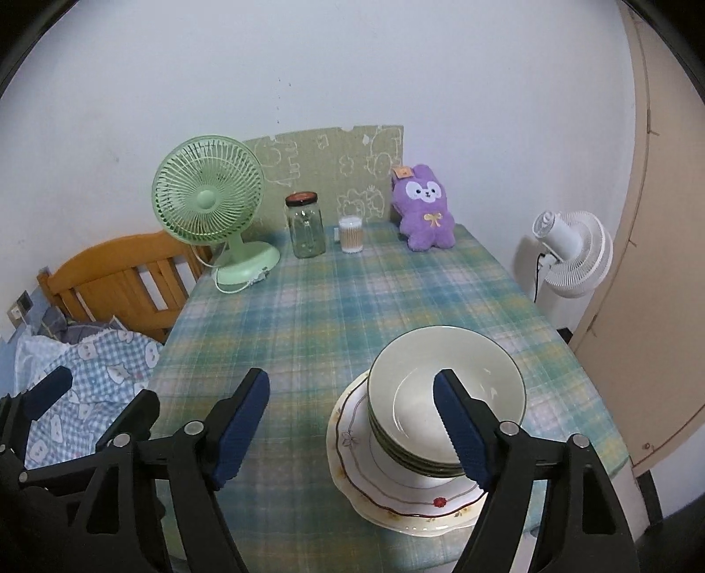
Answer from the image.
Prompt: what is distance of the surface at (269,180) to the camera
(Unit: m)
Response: Depth: 0.612 meters.

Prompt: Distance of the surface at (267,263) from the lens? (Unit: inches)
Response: About 23.0 inches.

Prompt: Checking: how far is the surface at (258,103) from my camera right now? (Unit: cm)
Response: Its depth is about 48.3 centimeters.

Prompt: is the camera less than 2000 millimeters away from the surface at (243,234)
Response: Yep

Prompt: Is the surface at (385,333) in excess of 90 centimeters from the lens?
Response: Nope

